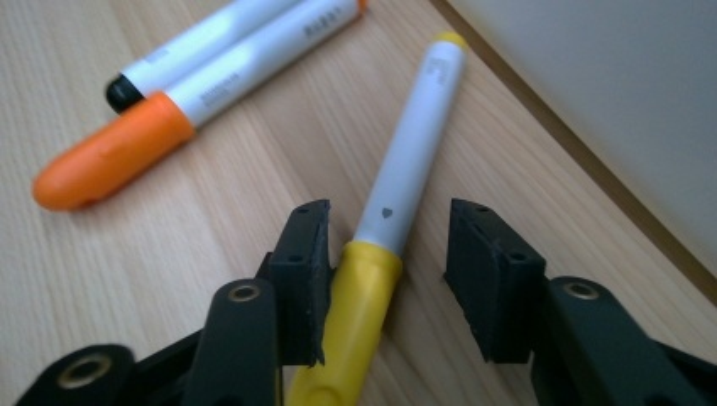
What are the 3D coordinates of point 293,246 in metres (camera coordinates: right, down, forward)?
(-0.013, 0.008, 0.073)

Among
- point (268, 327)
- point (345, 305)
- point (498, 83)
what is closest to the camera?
point (268, 327)

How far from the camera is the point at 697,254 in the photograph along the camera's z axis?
0.110m

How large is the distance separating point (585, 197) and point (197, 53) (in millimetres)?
140

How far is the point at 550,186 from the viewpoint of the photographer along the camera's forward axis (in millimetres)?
123

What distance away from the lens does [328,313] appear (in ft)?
0.275

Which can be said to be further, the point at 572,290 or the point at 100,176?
the point at 100,176

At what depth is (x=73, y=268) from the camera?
108 mm

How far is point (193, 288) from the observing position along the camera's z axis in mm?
107

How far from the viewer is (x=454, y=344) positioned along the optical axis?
102mm

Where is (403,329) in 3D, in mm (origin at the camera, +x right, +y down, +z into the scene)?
(13, 36, 104)

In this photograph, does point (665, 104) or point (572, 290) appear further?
point (665, 104)

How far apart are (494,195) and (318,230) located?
0.069 metres

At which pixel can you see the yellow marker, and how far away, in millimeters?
(398, 203), 110 millimeters

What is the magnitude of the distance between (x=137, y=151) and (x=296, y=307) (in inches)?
3.08

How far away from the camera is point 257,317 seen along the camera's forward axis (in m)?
0.059

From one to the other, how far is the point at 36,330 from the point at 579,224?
0.535ft

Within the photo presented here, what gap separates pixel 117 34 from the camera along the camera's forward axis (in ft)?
0.486
